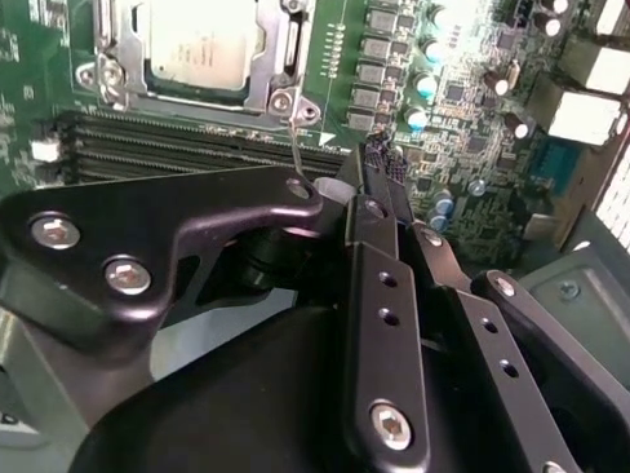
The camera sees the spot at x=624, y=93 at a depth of 179 millimeters.
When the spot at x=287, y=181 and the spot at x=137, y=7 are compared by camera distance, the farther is the spot at x=137, y=7.
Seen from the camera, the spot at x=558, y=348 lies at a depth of 105 millimeters.
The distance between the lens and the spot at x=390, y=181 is 148 millimeters.
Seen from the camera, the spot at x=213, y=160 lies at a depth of 229 millimeters.
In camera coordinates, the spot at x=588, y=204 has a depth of 201 millimeters.
